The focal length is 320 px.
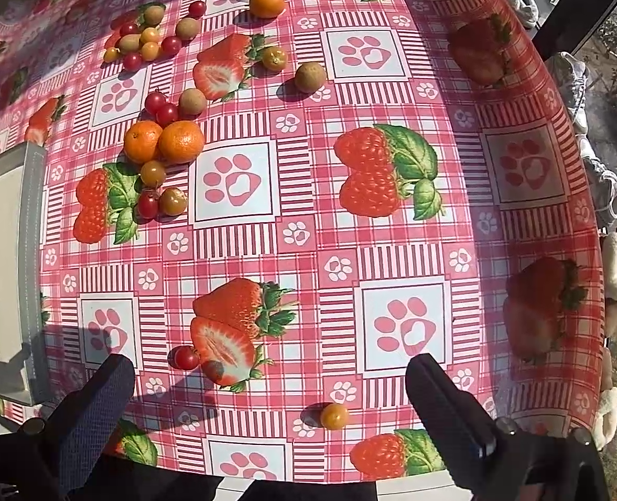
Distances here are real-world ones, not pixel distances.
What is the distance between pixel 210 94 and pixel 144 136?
0.250 ft

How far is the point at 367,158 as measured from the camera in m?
0.254

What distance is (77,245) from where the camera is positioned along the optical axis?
0.853ft

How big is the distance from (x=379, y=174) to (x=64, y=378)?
0.365m

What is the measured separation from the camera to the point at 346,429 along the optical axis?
226mm

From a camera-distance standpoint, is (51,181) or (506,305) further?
(51,181)

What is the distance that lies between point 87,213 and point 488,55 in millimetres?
431

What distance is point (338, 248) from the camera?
246 mm

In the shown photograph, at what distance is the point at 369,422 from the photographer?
0.742 feet

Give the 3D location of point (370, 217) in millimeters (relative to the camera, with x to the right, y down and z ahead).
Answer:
(49, -26, 248)

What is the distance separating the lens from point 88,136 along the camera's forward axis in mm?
275

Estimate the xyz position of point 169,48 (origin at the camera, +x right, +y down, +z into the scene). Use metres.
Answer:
(-0.137, -0.213, 0.265)

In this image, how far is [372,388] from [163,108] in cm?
29.8

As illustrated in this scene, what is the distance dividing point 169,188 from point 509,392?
13.20 inches

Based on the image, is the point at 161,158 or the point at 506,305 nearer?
the point at 506,305

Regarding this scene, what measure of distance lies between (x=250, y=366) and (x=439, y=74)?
1.020 feet

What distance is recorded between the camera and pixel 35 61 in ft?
0.997

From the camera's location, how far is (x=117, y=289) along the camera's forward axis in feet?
0.824

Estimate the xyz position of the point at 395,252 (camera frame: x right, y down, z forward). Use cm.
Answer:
(6.7, 0.1, 24.3)

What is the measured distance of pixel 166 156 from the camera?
0.777 feet

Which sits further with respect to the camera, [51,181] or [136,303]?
[51,181]
